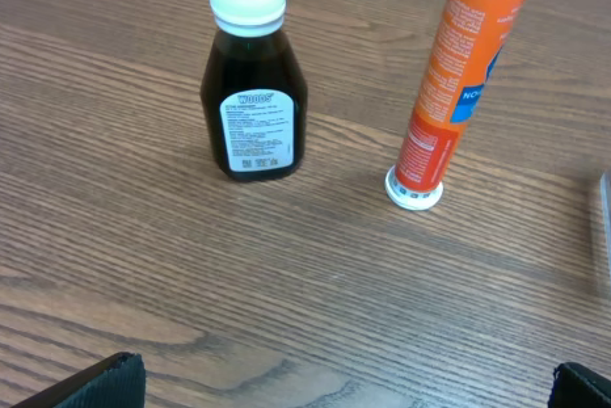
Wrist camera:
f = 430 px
Operator: From where this photo was taken, how far away is the orange bottle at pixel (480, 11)?
Robot: 153 millimetres from the camera.
Operator: From where this photo was taken, how far away is the white cap at pixel (249, 11)?
Robot: 167 millimetres from the camera.
Operator: Move the jaws to point at the white cap at pixel (249, 11): how far each way?
Robot: Roughly 38 millimetres left and 76 millimetres up.
Operator: Where does the orange bottle sit laterally compared with the fingertips?
Robot: For the orange bottle: 49 millimetres right.
Operator: Robot, how far up or down in your own frame do you need to shift to line up with the orange bottle?
Robot: Just 75 millimetres up.
